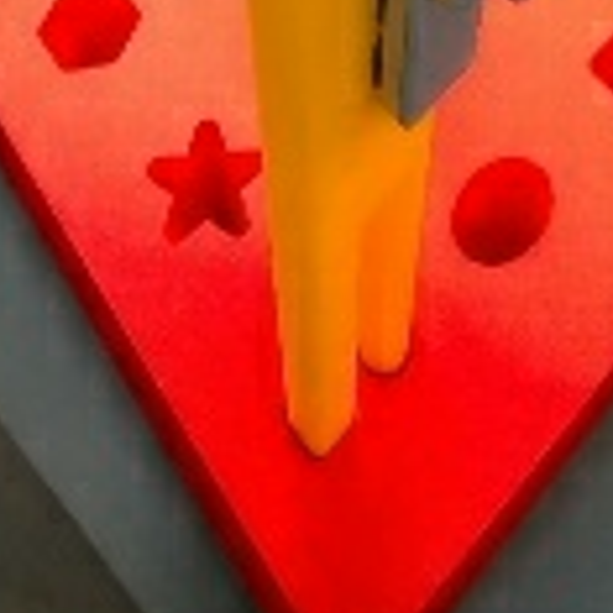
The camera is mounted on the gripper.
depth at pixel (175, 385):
0.232 meters
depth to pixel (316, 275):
0.162 meters
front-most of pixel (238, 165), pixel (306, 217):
Pixel (306, 217)
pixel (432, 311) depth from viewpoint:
0.240 meters
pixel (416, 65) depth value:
0.125 meters
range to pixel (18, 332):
0.296 meters
